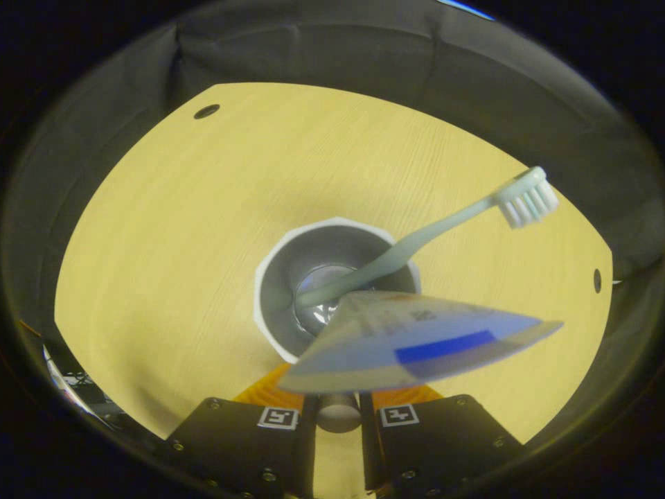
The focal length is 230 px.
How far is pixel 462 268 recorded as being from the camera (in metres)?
0.208

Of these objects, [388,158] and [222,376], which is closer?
[222,376]

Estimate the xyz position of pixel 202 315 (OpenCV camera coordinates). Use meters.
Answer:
(-0.131, 0.074, 0.187)

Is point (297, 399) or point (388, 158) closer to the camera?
point (297, 399)

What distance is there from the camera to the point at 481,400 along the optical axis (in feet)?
0.496

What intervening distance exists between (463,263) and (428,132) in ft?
0.780

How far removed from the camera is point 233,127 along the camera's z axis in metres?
0.276

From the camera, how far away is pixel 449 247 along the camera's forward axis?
0.709 feet

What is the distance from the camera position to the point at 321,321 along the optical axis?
0.182m

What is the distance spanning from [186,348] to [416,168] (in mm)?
359

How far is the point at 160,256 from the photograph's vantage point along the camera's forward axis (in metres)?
0.205

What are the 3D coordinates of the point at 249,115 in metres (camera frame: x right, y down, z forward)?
(-0.140, -0.255, 0.287)

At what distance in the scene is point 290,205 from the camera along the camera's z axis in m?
0.231

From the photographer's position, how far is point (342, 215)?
0.228 metres

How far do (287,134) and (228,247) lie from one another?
0.196m

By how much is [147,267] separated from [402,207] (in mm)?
312

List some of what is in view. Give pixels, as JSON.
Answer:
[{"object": "toothpaste", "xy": [411, 339]}]
